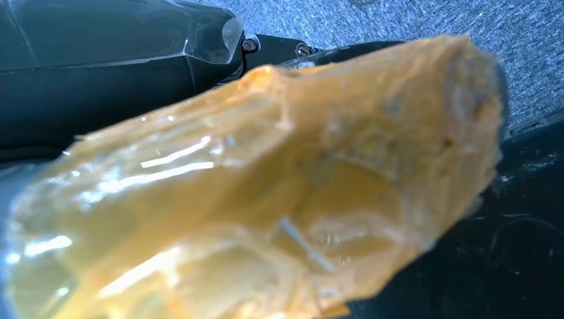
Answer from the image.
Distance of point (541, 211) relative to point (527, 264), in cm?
Best guess: 1 cm.
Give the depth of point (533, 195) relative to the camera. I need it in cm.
The depth is 6 cm.
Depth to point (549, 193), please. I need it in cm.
The depth is 6 cm.
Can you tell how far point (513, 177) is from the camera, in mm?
Maybe 57 mm.
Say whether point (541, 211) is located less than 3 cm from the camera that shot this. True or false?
false
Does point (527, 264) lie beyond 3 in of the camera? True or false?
false
